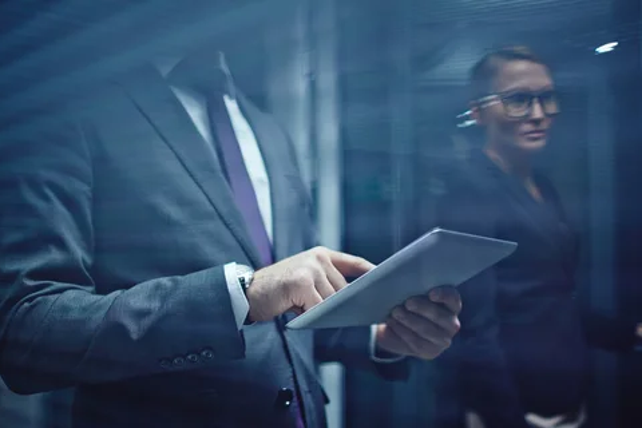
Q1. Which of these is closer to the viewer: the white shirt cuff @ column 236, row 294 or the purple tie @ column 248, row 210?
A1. The white shirt cuff

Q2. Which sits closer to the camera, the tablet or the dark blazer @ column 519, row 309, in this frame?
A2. The tablet

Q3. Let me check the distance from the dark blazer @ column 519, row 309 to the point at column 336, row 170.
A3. About 60.7 cm

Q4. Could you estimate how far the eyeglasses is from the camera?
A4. About 113.3 cm

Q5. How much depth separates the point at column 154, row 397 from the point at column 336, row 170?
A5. About 72.4 cm

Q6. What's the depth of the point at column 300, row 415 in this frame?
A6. About 87.0 cm

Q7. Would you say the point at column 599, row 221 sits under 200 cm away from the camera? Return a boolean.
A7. True

